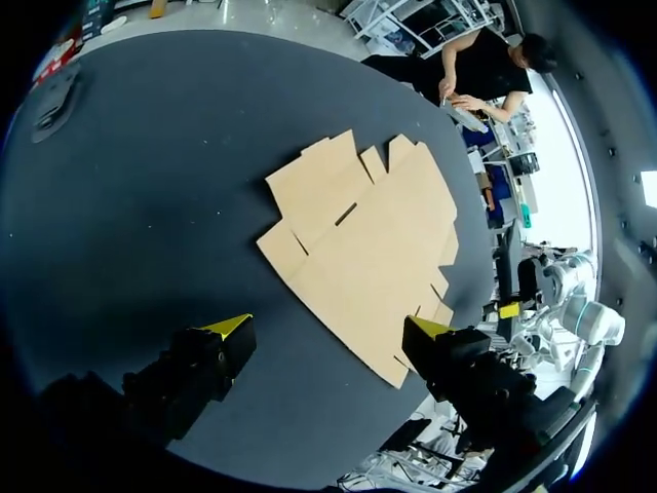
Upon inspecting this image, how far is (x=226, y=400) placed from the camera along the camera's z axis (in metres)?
0.138

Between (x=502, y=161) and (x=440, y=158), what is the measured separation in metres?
4.029

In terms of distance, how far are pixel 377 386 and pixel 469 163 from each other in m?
0.750

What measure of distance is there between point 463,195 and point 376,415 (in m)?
0.551

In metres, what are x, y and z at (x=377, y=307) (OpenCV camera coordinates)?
(0.057, 0.081, 0.253)

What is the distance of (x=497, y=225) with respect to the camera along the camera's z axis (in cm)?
331.4

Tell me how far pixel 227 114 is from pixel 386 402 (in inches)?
16.33

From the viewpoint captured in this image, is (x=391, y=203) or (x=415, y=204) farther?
(x=415, y=204)

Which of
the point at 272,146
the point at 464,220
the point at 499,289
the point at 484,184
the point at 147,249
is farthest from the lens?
the point at 484,184

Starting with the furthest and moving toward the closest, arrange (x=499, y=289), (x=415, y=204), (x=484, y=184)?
1. (x=484, y=184)
2. (x=499, y=289)
3. (x=415, y=204)

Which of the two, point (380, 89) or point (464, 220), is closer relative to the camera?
point (380, 89)

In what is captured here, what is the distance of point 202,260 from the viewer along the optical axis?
15.2 centimetres

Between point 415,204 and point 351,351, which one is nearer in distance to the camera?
point 351,351

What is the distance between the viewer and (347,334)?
221 mm

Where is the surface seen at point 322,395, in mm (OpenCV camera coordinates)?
(-8, 168, 193)

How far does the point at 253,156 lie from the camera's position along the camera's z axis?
0.188 meters

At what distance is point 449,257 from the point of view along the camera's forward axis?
1.264 ft

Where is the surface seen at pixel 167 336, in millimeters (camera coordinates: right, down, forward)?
(-128, 75, 123)

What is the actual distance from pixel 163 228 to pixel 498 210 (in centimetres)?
472.1

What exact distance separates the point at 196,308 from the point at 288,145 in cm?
18.2

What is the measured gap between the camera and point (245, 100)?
0.188 metres

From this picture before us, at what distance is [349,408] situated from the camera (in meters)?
0.209

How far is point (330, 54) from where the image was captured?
0.926 ft
